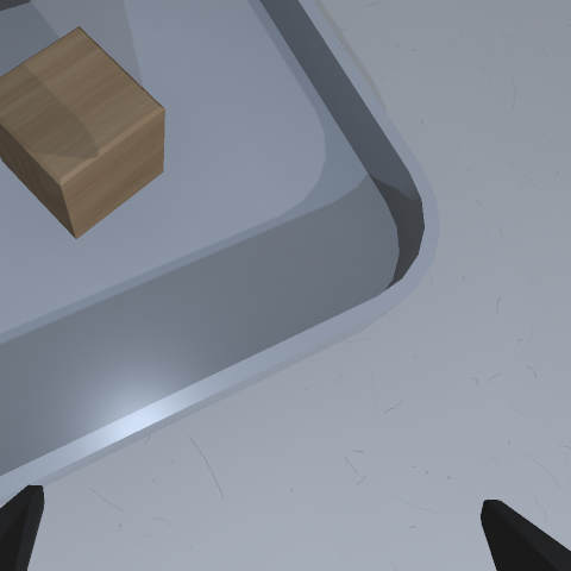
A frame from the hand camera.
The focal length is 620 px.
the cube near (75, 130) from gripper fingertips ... 5 inches
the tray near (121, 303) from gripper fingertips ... 5 inches
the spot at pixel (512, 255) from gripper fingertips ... 7 inches
